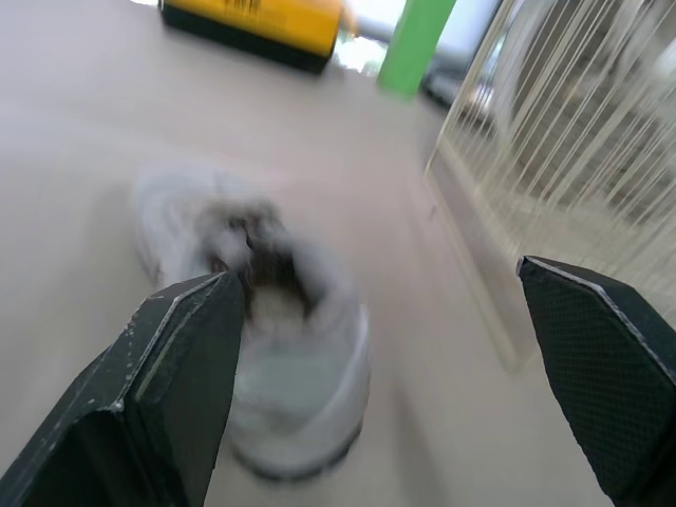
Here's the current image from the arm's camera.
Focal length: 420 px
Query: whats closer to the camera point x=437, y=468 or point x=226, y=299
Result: Point x=226, y=299 is nearer.
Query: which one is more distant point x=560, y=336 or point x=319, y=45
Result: Point x=319, y=45 is the farther one.
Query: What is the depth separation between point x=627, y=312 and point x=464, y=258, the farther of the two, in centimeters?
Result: The gap is 19.7 cm.
